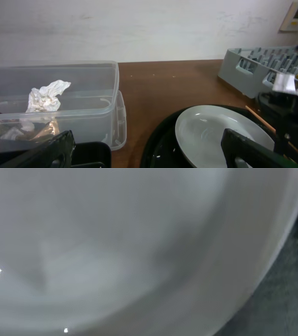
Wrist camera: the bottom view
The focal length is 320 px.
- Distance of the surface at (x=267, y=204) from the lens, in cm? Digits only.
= 9.8
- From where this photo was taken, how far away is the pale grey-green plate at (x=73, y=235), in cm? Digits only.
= 11.7
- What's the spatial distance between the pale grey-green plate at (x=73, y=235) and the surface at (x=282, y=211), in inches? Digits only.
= 2.8
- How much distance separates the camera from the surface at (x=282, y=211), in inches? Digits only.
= 3.8
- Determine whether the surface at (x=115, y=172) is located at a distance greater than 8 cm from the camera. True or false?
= True.
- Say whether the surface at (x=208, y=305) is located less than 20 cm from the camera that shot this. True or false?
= True.
